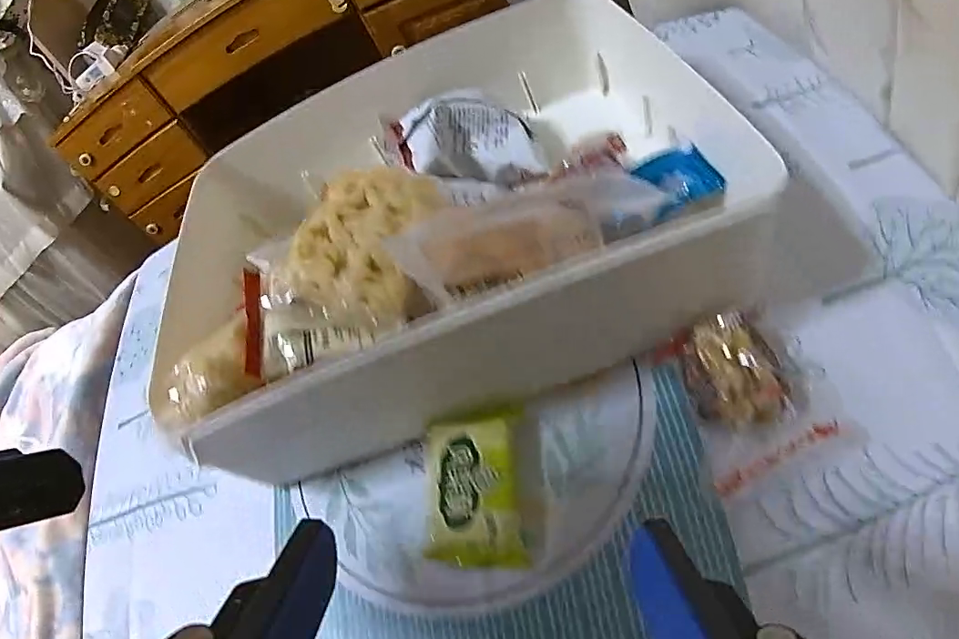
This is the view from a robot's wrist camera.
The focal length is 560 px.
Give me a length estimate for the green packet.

6.9cm.

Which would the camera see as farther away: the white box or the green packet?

The white box.

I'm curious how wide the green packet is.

4.1cm.

